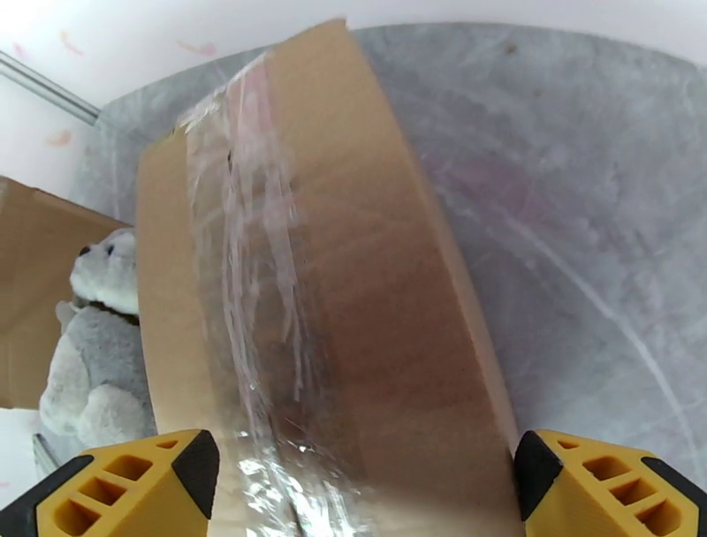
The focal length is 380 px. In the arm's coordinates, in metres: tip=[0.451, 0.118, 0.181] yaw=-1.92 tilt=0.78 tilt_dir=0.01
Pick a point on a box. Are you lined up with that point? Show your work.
Box: pixel (315, 332)
Spot straight below the gripper: (381, 448)
Error right in the picture ≈ -0.020 m
Error up in the picture ≈ 0.034 m
Picture right, in the arm's axes = (cos(yaw), sin(yaw)) = (cos(-1.92), sin(-1.92)) = (-0.342, -0.940)
Picture up, in the arm's axes = (-sin(yaw), cos(yaw)) = (0.940, -0.342)
Move = error right * picture right + error up * picture up = -0.020 * (-0.342, -0.940) + 0.034 * (0.940, -0.342) = (0.039, 0.007) m
Target = tip + move = (0.451, 0.118) + (0.039, 0.007) = (0.490, 0.125) m
Distance to move = sqrt(0.039^2 + 0.007^2) = 0.040 m
Lined up (within 0.02 m)? 0.040 >= 0.02, so no
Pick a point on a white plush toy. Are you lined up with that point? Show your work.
White plush toy: pixel (94, 399)
Spot straight below the gripper: (381, 448)
Error right in the picture ≈ -0.267 m
Error up in the picture ≈ -0.022 m (measured parallel to the ground, though from here the point appears above the landing spot)
Picture right, in the arm's axes = (cos(yaw), sin(yaw)) = (cos(-1.92), sin(-1.92)) = (-0.342, -0.940)
Picture up, in the arm's axes = (-sin(yaw), cos(yaw)) = (0.940, -0.342)
Move = error right * picture right + error up * picture up = -0.267 * (-0.342, -0.940) + (-0.022) * (0.940, -0.342) = (0.071, 0.259) m
Target = tip + move = (0.451, 0.118) + (0.071, 0.259) = (0.522, 0.377) m
Distance to move = sqrt(0.071^2 + 0.259^2) = 0.269 m
Lined up (within 0.02 m)? 0.269 >= 0.02, so no
